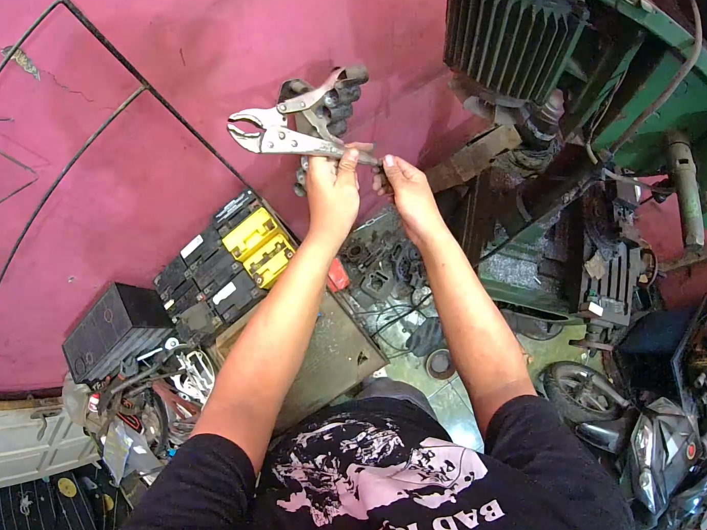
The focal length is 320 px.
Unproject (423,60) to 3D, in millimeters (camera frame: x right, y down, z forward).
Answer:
(203, -553, 716)

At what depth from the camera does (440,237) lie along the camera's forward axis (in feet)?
1.348

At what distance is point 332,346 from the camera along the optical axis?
2.365ft

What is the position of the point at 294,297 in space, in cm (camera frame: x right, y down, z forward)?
(-6.9, 3.9, 36.9)

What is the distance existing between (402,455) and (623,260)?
0.930 m

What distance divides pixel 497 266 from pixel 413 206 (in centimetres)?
64.2

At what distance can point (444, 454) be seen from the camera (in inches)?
11.41

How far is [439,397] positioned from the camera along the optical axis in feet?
4.418

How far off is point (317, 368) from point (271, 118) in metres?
0.563

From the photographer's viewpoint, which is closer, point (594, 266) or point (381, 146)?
point (594, 266)

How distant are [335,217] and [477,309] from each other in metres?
0.219

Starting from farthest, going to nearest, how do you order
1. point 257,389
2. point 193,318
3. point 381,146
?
1. point 381,146
2. point 193,318
3. point 257,389

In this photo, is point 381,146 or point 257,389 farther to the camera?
point 381,146

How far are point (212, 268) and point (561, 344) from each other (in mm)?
1619

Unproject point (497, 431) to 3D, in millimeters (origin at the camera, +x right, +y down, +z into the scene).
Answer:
(171, 193, 304)

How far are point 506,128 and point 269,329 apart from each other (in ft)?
3.907

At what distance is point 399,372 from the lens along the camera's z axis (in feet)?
4.645

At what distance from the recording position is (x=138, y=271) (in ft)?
2.139

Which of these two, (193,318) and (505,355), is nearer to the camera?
(505,355)

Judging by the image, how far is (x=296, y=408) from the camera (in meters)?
0.717

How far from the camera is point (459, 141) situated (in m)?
1.385

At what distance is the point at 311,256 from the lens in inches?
15.11

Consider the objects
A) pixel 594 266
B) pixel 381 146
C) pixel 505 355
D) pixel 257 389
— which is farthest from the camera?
pixel 381 146
